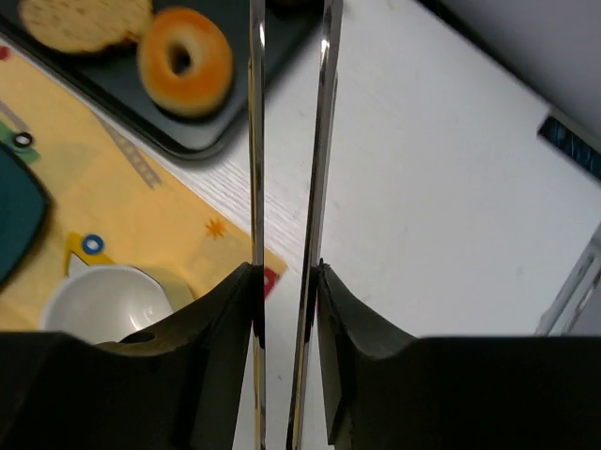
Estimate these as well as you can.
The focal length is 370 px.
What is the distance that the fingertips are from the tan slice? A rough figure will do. 34 centimeters.
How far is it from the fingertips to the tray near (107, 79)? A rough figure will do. 31 centimeters.
